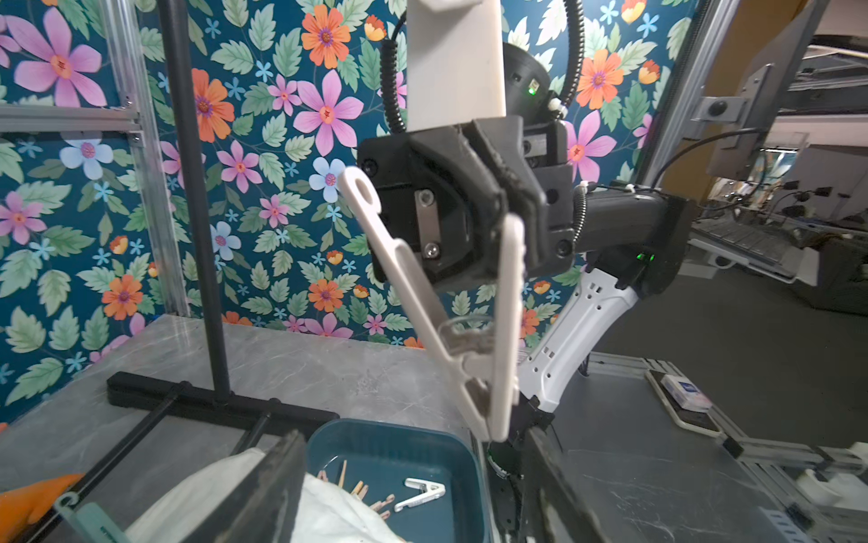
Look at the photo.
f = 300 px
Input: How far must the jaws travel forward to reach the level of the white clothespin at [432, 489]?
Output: About 21.1 centimeters
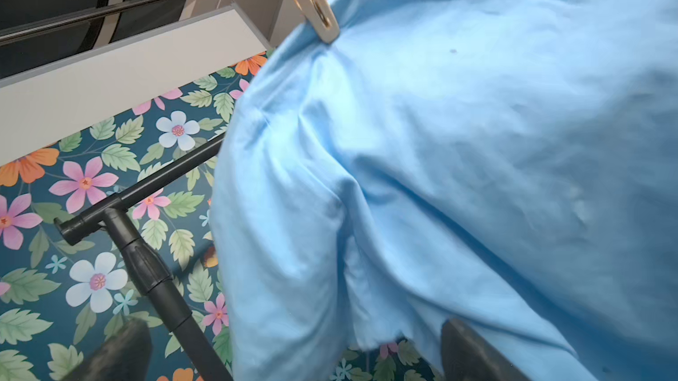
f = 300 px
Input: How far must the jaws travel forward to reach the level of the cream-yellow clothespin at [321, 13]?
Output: About 15.4 centimeters
